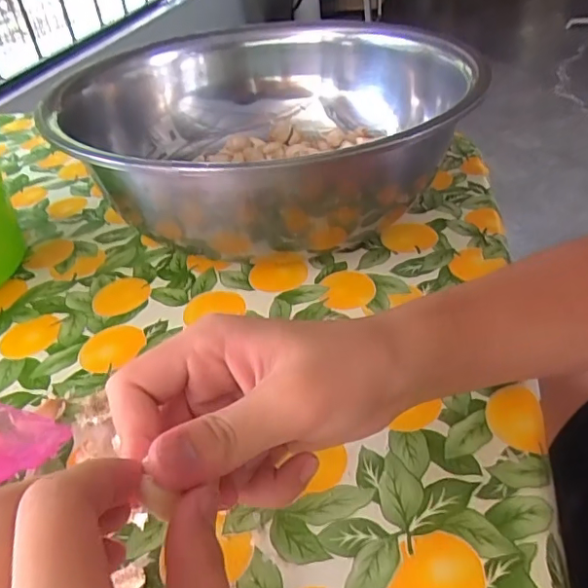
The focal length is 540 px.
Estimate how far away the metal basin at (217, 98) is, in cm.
53.9
